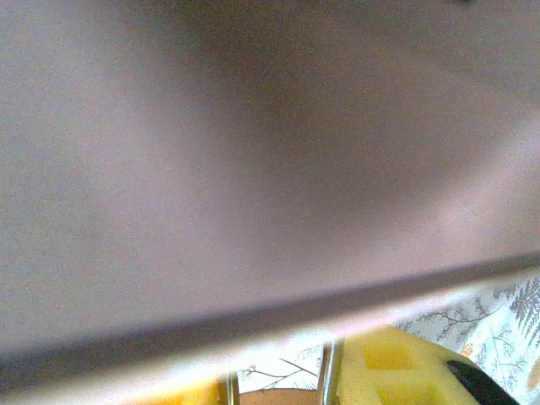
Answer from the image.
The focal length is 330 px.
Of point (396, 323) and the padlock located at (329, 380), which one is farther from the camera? Point (396, 323).
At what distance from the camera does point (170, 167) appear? 9.5 cm.
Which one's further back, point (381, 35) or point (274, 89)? Point (381, 35).
